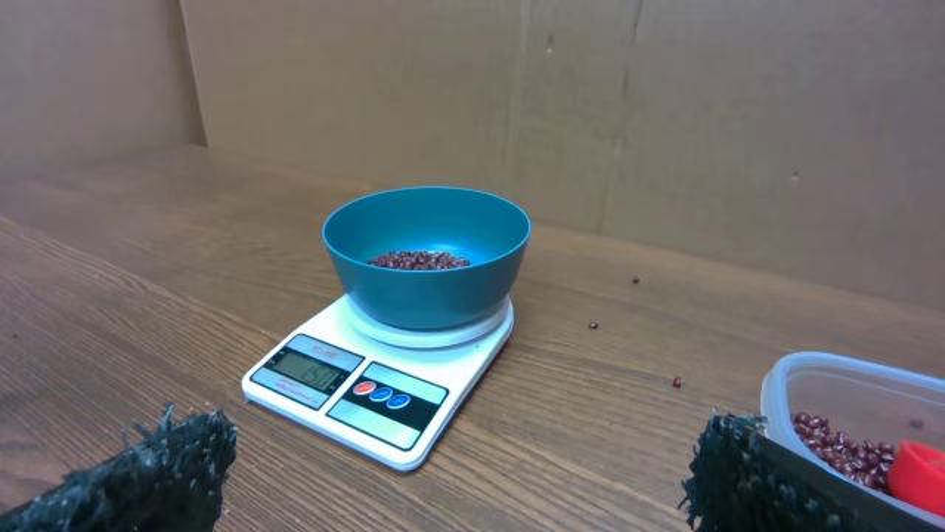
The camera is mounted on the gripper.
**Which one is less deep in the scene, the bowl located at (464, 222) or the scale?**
I'd say the scale.

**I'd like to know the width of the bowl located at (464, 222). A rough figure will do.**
0.14 meters or so.

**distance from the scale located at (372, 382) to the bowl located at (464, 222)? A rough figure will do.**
It comes to 0.19 meters.

